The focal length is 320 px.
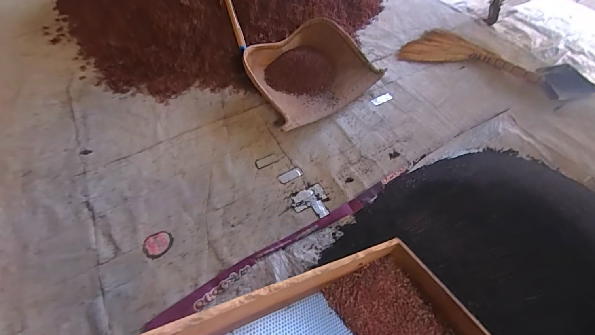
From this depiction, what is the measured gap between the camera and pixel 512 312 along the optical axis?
0.999m

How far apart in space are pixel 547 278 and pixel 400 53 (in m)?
1.350

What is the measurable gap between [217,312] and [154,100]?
5.090 feet

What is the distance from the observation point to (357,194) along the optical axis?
137.6 centimetres

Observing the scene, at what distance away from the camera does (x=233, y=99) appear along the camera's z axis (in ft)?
5.793

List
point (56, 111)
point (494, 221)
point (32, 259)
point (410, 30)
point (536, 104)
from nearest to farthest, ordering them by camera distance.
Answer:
point (494, 221), point (32, 259), point (536, 104), point (56, 111), point (410, 30)

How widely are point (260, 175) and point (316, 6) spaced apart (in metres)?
1.081

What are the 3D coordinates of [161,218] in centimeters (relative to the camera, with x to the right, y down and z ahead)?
(-56.7, 21.4, 136.9)

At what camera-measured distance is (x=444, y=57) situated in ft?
5.958

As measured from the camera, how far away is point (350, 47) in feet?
5.844

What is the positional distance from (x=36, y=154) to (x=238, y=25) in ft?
3.917

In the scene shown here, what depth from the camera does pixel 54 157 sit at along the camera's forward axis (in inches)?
61.87

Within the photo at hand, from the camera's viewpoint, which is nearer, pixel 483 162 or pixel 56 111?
pixel 483 162

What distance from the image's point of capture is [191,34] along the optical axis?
183.8 centimetres

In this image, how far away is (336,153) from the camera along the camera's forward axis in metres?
1.511

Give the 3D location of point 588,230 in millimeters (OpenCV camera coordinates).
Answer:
(1033, 223, 1103)

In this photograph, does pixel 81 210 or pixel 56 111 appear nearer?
pixel 81 210

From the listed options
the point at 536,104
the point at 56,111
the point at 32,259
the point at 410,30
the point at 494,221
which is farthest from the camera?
the point at 410,30

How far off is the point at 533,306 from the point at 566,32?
1.666 meters

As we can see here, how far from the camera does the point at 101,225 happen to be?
1342 mm

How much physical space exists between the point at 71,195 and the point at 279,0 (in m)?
1.425

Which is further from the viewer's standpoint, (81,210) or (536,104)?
(536,104)

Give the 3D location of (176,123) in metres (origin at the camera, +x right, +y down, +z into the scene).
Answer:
(-0.634, -0.231, 1.730)
